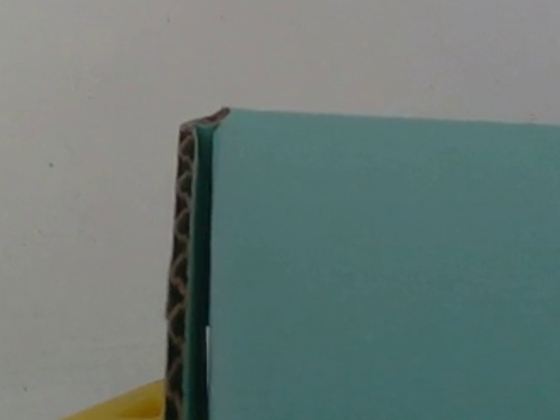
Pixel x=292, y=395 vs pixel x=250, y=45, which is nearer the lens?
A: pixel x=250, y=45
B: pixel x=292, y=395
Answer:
B: pixel x=292, y=395
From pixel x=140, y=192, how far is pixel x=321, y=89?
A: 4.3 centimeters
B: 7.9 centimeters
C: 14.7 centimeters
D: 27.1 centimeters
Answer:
B: 7.9 centimeters
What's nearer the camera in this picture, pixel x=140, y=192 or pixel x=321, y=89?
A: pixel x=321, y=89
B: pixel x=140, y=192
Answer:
B: pixel x=140, y=192
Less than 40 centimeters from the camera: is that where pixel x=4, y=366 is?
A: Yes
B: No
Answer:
A: Yes
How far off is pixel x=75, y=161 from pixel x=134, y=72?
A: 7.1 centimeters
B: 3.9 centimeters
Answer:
B: 3.9 centimeters
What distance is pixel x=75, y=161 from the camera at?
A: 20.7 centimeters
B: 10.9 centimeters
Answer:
A: 20.7 centimeters
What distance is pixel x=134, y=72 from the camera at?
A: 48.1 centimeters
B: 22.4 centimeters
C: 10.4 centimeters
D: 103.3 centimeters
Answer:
B: 22.4 centimeters
